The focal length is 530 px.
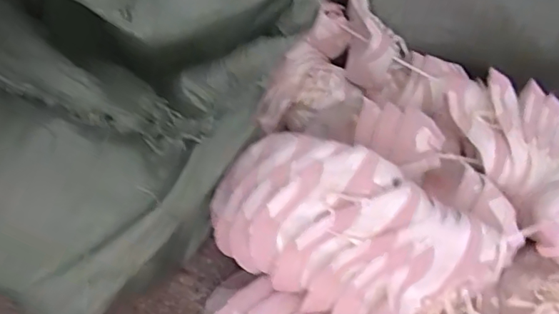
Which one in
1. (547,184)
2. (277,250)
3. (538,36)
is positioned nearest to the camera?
(277,250)

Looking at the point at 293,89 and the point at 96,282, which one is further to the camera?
the point at 293,89

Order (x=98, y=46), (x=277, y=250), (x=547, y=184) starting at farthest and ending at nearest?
(x=98, y=46)
(x=547, y=184)
(x=277, y=250)

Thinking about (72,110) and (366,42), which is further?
(366,42)

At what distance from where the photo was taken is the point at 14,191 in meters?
0.71

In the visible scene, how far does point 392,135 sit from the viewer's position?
892mm

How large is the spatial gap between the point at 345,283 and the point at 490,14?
656 millimetres

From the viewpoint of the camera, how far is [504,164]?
83.1 centimetres

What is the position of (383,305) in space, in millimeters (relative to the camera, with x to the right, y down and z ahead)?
(133, 190, 678)

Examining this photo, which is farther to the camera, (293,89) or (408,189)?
(293,89)

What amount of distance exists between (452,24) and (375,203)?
1.802 feet

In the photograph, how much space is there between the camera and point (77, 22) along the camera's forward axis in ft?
2.85

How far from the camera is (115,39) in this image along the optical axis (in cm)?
87.6

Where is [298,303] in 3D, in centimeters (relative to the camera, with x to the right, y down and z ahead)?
(2.5, 19.3, 69.9)

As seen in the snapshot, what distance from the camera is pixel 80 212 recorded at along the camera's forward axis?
72.7 cm

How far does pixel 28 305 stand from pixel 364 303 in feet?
1.46

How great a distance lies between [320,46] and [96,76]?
54.0 cm

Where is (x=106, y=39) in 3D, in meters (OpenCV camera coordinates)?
(-0.284, -0.192, 0.878)

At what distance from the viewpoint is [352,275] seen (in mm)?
667

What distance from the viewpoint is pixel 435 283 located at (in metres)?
0.68

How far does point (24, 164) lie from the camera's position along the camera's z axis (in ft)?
2.35

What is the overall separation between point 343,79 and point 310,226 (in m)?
0.49

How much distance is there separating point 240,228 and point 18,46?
371 mm
